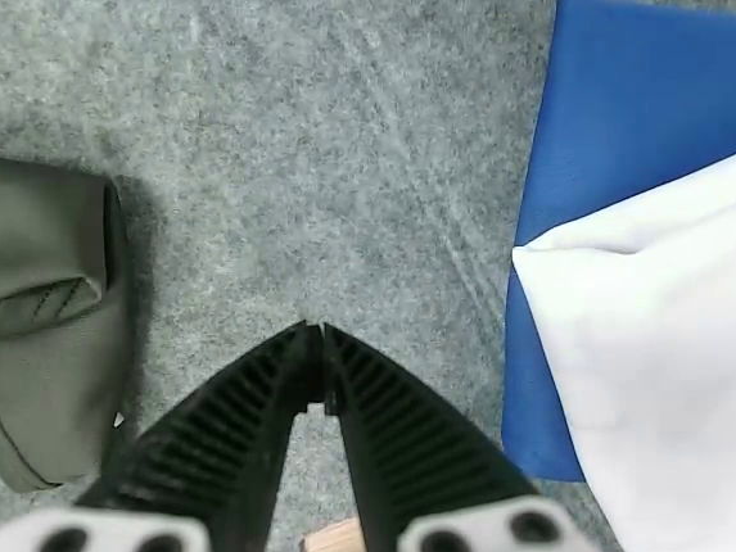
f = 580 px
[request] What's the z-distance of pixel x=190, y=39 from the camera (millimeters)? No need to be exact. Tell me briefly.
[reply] Estimated at 208 mm.
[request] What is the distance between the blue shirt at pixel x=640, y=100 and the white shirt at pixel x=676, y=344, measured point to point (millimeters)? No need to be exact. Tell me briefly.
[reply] Around 73 mm.
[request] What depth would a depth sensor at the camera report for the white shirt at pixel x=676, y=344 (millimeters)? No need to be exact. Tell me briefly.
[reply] 164 mm, roughly.
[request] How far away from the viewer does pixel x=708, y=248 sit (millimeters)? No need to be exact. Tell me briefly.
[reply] Roughly 154 mm from the viewpoint.
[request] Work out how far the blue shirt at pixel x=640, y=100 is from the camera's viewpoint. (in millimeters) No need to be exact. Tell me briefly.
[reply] Roughly 175 mm.
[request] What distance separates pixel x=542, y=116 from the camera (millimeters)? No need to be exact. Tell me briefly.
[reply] Estimated at 184 mm.
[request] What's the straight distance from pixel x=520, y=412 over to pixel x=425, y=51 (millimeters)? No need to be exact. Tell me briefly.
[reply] The distance is about 127 mm.
